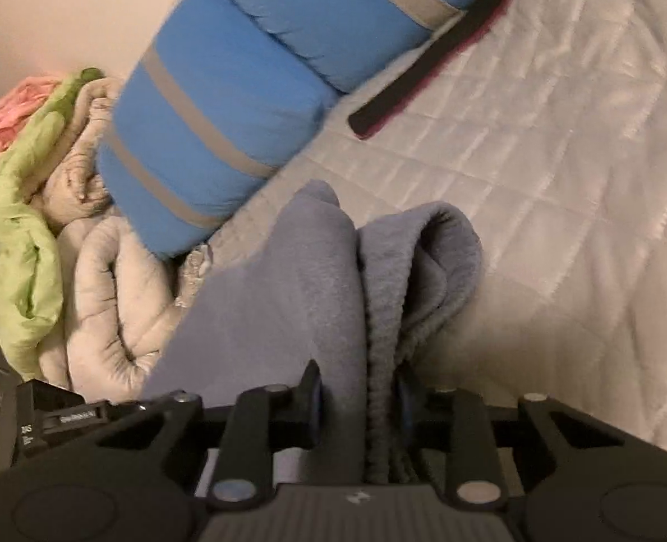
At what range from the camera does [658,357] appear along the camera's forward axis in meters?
0.114

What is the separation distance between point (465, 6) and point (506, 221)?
28.8 cm

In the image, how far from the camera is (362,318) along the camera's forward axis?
13.1 cm

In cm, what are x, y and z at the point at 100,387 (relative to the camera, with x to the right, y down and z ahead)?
(-49.1, 24.3, 75.3)

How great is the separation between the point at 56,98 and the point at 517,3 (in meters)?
1.119

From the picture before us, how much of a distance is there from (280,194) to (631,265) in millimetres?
523

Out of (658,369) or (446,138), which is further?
(446,138)

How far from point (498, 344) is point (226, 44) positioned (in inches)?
21.38

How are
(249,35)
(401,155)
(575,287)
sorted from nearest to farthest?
(575,287), (401,155), (249,35)

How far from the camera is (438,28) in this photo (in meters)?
0.393

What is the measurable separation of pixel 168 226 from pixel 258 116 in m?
0.361

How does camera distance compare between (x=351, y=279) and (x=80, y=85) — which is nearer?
(x=351, y=279)

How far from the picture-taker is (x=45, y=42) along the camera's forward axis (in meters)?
0.893

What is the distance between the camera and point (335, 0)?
401mm

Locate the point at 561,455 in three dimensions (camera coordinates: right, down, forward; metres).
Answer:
(0.039, 0.032, 0.059)

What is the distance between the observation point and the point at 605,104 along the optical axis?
178 millimetres

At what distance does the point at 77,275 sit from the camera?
2.573 feet

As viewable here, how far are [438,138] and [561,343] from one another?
8.59 inches

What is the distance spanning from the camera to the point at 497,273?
0.208 m

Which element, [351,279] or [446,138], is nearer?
[351,279]

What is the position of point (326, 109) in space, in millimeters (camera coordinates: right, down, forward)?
(-12, -223, 547)

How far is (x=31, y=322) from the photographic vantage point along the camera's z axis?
2.087ft

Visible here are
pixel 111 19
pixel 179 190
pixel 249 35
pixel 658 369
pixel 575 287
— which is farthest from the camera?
pixel 111 19
